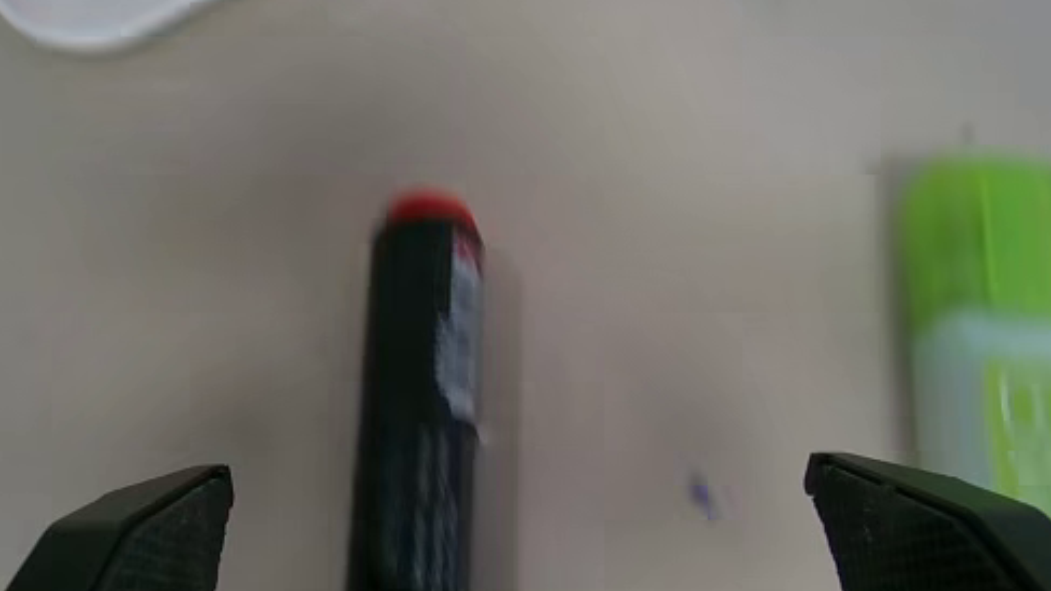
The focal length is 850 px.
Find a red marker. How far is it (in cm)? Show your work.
Location: (413, 548)
Endpoints: (348, 561), (471, 566)
Apparent size = sqrt((471 - 348)**2 + (566 - 561)**2) = 123 px
Real size ~ 1.9 cm
Distance from the camera = focal length * real size / apparent size = 850 * 1.9 / 123 = 13.1 cm
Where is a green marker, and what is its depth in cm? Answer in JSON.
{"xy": [1000, 363], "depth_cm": 14.6}
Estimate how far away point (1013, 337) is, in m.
0.15
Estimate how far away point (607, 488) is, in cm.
14.5
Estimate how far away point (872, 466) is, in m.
0.09
